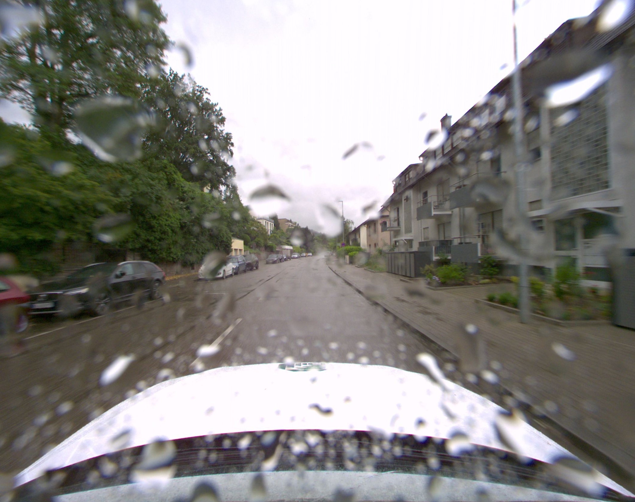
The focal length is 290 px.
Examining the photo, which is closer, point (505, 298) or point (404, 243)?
point (505, 298)

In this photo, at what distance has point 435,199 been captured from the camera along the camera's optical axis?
2186cm

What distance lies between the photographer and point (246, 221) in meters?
55.3

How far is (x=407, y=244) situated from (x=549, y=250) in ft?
50.7

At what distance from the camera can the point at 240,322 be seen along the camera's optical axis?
669cm

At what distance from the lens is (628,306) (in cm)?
528

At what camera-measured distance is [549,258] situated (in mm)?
10876

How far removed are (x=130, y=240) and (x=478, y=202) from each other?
1867 cm

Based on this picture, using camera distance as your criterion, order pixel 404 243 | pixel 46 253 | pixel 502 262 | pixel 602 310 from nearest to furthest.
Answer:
pixel 602 310 → pixel 46 253 → pixel 502 262 → pixel 404 243

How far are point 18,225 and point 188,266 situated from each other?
16704mm

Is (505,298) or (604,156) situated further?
(604,156)

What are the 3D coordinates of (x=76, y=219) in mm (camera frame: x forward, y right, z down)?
(9962, -8706, -1099)

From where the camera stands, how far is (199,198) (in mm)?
24436

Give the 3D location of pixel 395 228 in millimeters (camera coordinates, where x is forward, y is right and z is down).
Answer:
(30236, 7829, -2274)

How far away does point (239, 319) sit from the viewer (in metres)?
6.82

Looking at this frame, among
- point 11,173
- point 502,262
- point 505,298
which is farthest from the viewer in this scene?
point 502,262

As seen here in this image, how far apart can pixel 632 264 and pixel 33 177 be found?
15488 mm

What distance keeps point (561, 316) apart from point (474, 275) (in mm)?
8708

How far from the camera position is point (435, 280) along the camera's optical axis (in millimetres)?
12825

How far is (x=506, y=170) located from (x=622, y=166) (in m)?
5.80

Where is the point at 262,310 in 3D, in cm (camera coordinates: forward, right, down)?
(805, -155, 164)

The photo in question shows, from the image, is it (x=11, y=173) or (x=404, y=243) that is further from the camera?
(x=404, y=243)

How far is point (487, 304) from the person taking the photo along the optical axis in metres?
7.80
